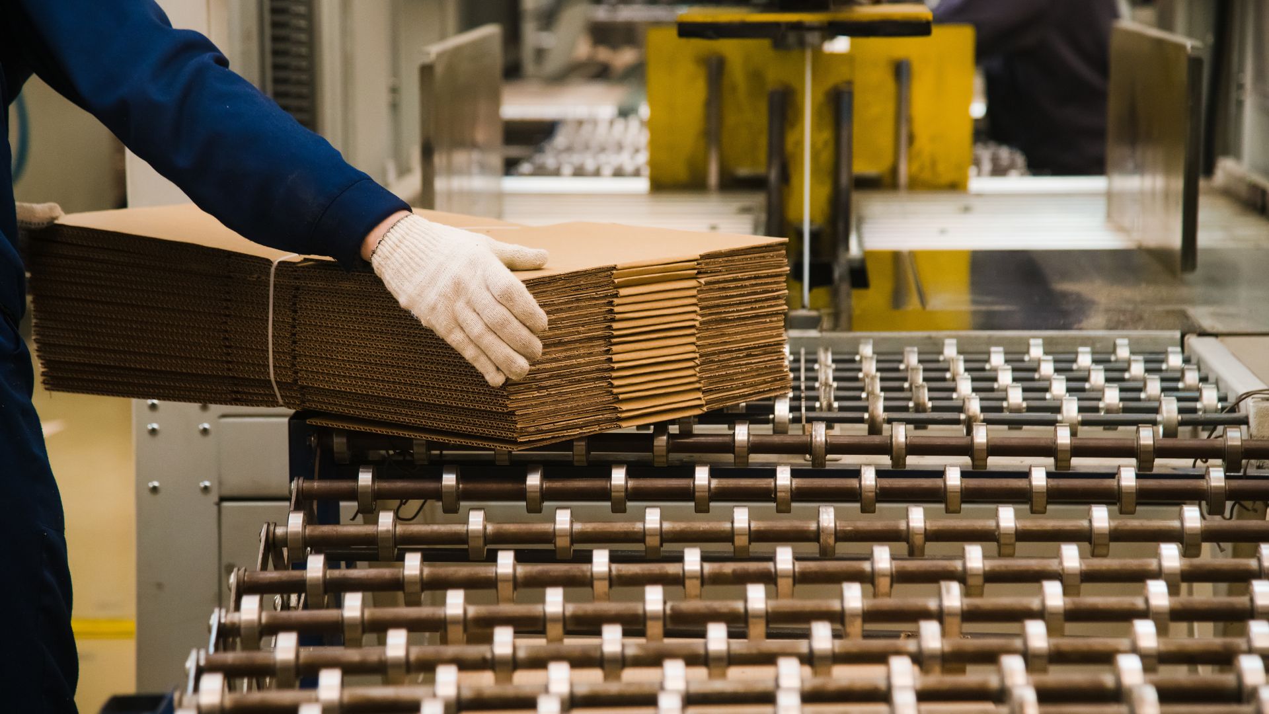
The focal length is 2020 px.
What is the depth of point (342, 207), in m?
1.831
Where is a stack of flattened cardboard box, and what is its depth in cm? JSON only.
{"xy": [380, 354], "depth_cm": 189.1}
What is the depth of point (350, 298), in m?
1.896
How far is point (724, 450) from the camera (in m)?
1.907
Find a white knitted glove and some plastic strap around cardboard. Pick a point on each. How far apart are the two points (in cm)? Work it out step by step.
White knitted glove: at (466, 292), depth ≈ 179.2 cm
Plastic strap around cardboard: at (270, 322), depth ≈ 193.3 cm
Difference across the image ≈ 20.0 cm
Depth difference = 193.3 - 179.2 = 14.1 cm
Distance = sqrt(difference across the image^2 + depth difference^2) = sqrt(20.0^2 + 14.1^2) = 24.5 cm
